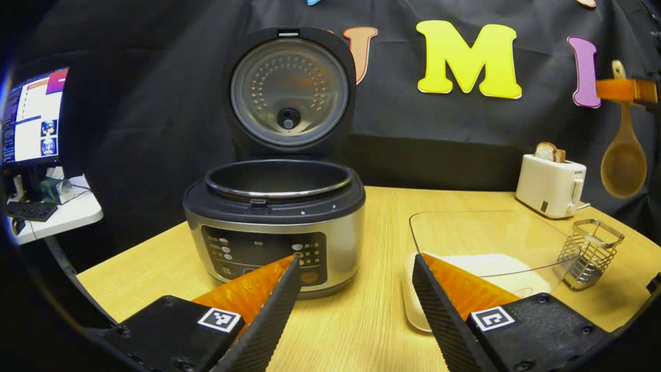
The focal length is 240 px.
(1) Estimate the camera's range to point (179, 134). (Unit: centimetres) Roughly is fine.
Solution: Approximately 72 cm.
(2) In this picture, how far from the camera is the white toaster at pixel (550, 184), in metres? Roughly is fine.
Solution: Approximately 0.38 m.
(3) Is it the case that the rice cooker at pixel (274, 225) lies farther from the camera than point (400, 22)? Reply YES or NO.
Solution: NO.
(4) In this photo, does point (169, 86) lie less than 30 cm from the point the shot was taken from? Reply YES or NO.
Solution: NO.
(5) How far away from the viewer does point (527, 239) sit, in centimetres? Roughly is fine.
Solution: Approximately 33 cm.
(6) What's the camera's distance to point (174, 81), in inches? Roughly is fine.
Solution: Approximately 25 in.
